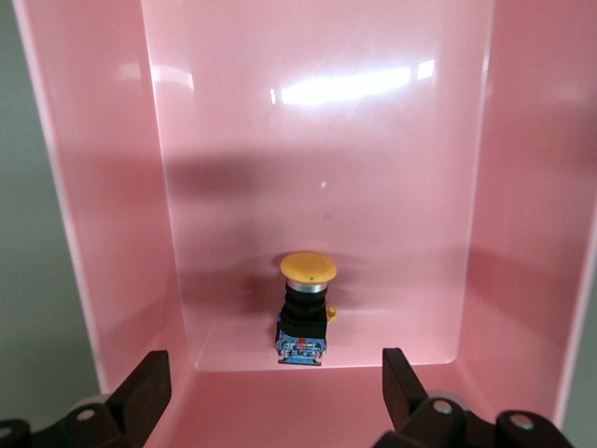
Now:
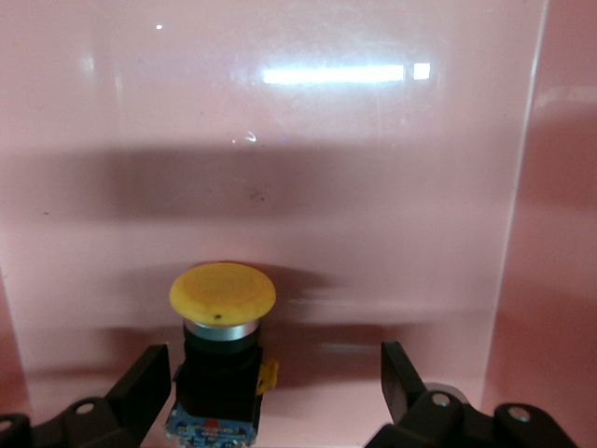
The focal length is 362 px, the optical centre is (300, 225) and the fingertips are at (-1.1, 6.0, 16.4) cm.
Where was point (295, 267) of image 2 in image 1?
[345, 254]
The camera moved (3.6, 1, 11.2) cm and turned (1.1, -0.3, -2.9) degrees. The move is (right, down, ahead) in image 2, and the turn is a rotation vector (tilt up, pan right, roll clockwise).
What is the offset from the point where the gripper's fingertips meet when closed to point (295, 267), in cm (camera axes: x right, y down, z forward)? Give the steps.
Match in image 1: (345, 254)
Lens distortion: small
With the camera's turn undone = (345, 254) rotated by (-1.1, 0.3, 2.9) degrees = (345, 263)
Shift in x = 345 − 295 = 50 px
Pixels from centre = 345 − 300 = 45 px
Depth = (focal length × move right − pixels from centre × move ahead) / shift = (362 × 3.6 − 45 × 11.2) / 50 = (1303.2 − 504) / 50 = 799.2 / 50 = 16.0 cm
Right of the camera = (x − centre x) × depth / focal length = (295 − 300) × 16.0 / 362 = -0.2 cm
Down from the camera = (y − centre y) × depth / focal length = (267 − 225) × 16.0 / 362 = 1.9 cm
From the fingertips = (right, down, depth) − fingertips = (-0.2, 1.9, 16.0) − (-1.1, 6.0, 16.4) = (0.9, -4.1, -0.4) cm
Between the fingers? no
